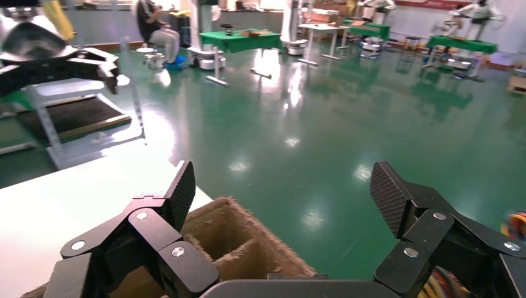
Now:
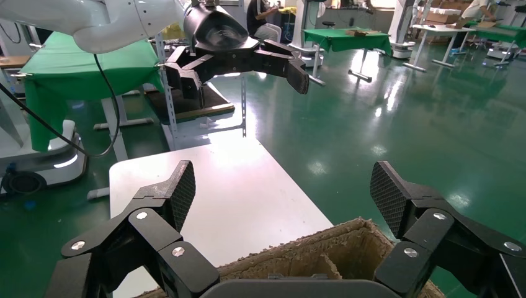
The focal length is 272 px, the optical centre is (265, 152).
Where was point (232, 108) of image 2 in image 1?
[128, 119]
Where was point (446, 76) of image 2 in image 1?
[335, 68]
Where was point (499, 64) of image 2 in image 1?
[372, 55]
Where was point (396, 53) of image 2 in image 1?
[291, 51]
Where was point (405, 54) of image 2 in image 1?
[299, 51]
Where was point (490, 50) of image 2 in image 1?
[365, 44]
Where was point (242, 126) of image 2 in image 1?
[142, 136]
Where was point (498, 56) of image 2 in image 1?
[371, 49]
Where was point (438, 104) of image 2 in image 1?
[334, 93]
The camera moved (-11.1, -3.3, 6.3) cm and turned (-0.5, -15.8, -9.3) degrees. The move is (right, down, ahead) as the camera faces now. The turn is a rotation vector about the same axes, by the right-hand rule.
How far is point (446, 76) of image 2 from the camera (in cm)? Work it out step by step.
In image 1: (335, 68)
Lens distortion: small
With the camera's turn undone = (335, 68) rotated by (0.5, 15.8, 9.3) degrees = (439, 75)
Parallax in x = 439 - 446 = -7 px, too small to triangulate
Depth ~ 445.3 cm
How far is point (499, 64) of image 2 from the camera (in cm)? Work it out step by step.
In image 1: (372, 55)
Lens distortion: small
With the camera's turn undone = (372, 55) rotated by (0.5, 15.8, 9.3) degrees = (491, 63)
Parallax in x = 491 - 499 = -8 px, too small to triangulate
Depth ~ 517.9 cm
